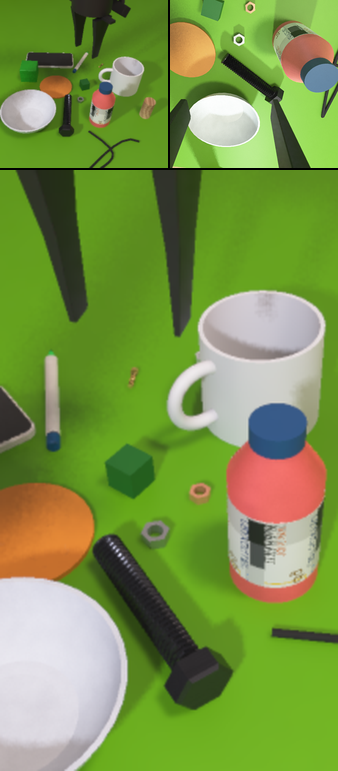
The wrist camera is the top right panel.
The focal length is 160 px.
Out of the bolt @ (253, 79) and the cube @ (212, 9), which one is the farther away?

the bolt

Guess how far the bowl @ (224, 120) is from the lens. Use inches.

About 12.9 inches from the camera.

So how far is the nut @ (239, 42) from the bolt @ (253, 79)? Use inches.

They're about 2.4 inches apart.

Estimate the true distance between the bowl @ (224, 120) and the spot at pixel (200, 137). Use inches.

My estimate is 2.2 inches.

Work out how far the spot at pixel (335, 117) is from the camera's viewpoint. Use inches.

I'd estimate 13.5 inches.

